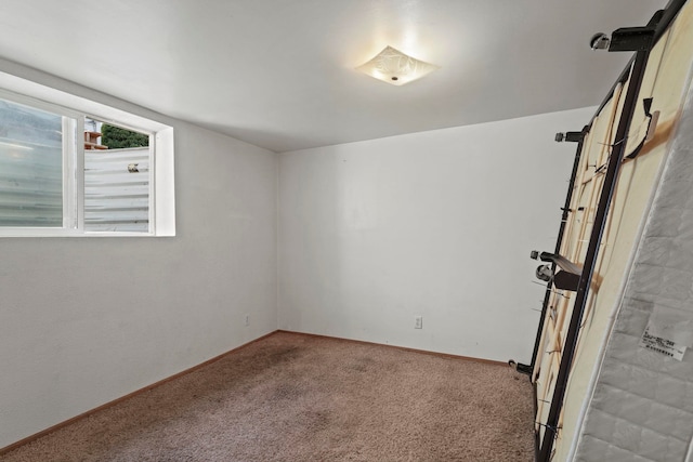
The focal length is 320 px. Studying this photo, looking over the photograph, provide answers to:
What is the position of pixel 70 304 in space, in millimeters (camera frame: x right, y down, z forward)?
(-1833, 490, 2148)

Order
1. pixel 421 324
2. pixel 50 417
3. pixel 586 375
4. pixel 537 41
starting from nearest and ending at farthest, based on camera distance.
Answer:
pixel 586 375 < pixel 537 41 < pixel 50 417 < pixel 421 324

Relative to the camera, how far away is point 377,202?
11.6 feet

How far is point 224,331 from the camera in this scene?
3.35 metres

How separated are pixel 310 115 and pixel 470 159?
1.55 meters

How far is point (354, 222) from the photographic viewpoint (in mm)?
3676

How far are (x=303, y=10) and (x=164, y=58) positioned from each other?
0.94 metres

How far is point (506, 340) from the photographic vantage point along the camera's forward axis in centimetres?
296

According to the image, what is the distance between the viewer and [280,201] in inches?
161

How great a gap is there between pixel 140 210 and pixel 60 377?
137cm

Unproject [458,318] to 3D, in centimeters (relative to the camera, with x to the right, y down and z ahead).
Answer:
(109, 86, 315)

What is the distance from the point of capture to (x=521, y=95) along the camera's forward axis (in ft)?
7.80

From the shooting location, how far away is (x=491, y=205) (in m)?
3.00

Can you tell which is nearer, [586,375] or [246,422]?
[586,375]

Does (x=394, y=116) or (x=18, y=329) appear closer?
(x=18, y=329)

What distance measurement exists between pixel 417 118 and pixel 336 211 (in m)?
1.41

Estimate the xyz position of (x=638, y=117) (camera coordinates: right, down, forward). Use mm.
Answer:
(1008, -393, 1115)

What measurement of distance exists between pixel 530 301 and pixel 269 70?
9.20ft

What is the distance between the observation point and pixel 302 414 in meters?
2.23

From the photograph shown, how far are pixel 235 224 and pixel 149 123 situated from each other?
1.22m

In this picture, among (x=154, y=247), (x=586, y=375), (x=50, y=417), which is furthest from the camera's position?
(x=154, y=247)

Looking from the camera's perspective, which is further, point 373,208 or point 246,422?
point 373,208

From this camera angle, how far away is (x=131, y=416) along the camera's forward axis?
7.35 feet
